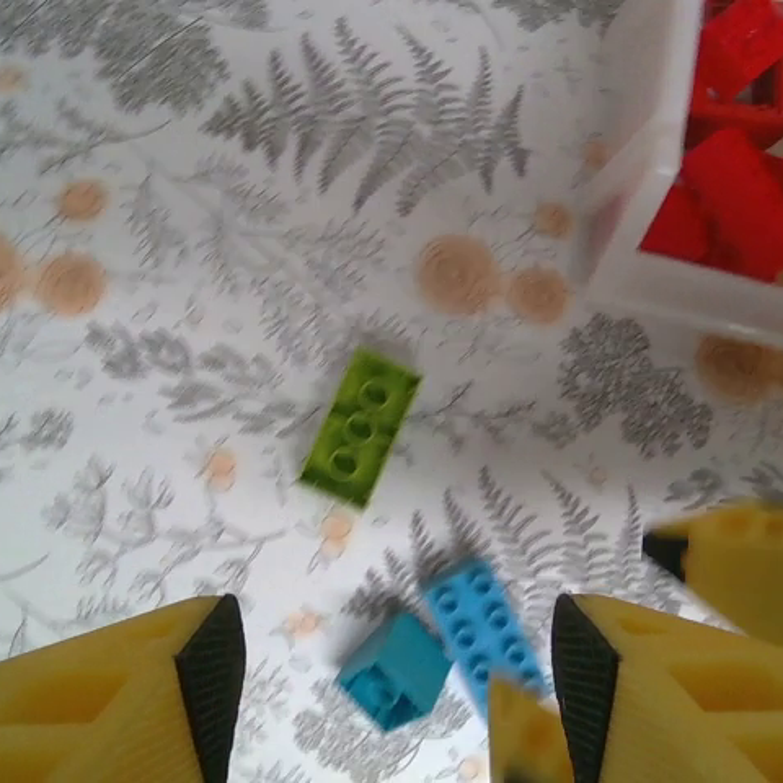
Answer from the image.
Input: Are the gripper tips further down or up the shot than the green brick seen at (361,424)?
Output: The gripper tips are further down in the shot.
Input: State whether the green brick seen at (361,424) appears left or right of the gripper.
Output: The answer is left.
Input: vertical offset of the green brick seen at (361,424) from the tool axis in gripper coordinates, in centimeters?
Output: It's 5.9 cm down in the gripper's frame.
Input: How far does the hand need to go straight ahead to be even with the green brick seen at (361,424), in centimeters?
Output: About 16.8 cm along the axis.
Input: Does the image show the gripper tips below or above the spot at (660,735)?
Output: In the image, the gripper tips are above the spot at (660,735).
